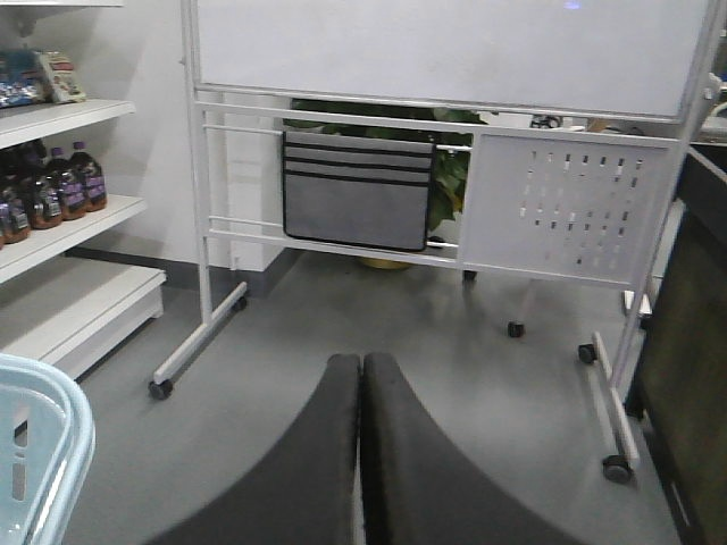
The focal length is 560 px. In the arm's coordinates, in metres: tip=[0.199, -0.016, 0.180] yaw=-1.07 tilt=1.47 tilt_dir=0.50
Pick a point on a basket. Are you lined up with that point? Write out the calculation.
Basket: at (47, 422)
Going straight down, the gripper lands at: (361, 395)
Gap right in the image ≈ -0.182 m
Gap up in the image ≈ 0.176 m (as if seen from straight overhead; perspective puts the point's pixel below the landing spot)
Image right, in the arm's axes = (cos(yaw), sin(yaw)) = (cos(-1.07), sin(-1.07)) = (0.480, -0.877)
Image up, in the arm's axes = (-sin(yaw), cos(yaw)) = (0.877, 0.480)
Move = gap right × image right + gap up × image up = -0.182 × (0.480, -0.877) + 0.176 × (0.877, 0.480) = (0.067, 0.244) m
New position = tip + move = (0.199, -0.016) + (0.067, 0.244) = (0.266, 0.228) m
Distance to move = √(0.067² + 0.244²) = 0.253 m
Lined up (within 0.02 m)? 0.253 ≥ 0.02, so no
